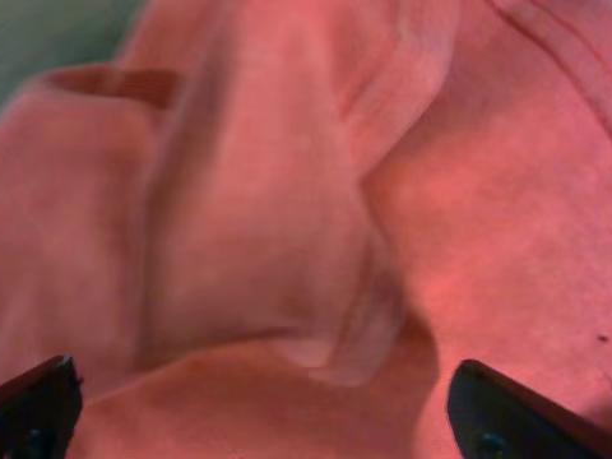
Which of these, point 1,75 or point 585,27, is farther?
point 1,75

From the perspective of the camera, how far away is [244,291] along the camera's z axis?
0.117 meters

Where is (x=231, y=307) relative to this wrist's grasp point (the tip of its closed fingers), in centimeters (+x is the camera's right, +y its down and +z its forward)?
(-1.2, -1.2, 2.3)

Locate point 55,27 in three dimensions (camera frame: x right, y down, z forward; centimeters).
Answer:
(-8.5, -6.9, 13.1)

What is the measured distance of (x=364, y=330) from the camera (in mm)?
113

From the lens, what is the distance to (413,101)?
0.366 ft

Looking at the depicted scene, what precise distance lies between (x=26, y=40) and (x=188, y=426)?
0.140 metres

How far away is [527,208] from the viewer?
109mm

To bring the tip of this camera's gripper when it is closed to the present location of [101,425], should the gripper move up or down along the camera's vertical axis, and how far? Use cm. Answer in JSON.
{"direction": "down", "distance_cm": 2.8}

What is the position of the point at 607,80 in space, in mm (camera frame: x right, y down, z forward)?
(73, -36, 107)

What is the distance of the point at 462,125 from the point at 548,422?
0.234ft

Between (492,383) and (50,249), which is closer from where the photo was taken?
(492,383)

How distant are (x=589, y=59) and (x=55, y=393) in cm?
14.4

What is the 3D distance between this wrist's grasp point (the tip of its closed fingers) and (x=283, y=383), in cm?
2.5

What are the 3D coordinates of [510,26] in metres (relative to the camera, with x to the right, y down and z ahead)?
(0.052, -0.052, 0.110)

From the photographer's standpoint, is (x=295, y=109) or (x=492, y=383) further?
(x=295, y=109)

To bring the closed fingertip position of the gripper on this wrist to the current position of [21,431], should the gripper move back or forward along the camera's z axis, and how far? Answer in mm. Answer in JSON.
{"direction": "back", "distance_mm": 26}

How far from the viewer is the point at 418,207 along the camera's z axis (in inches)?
4.43

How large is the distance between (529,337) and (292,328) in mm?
60

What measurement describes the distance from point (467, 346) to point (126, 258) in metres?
0.098

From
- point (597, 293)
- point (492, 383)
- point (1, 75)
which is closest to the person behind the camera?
point (492, 383)

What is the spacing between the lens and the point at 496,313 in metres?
0.110

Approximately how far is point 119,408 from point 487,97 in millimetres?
139

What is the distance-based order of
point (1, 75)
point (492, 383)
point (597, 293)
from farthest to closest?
point (1, 75) → point (597, 293) → point (492, 383)

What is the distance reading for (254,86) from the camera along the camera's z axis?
0.370 feet

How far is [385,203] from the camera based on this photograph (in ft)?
0.373

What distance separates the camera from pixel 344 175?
113 mm
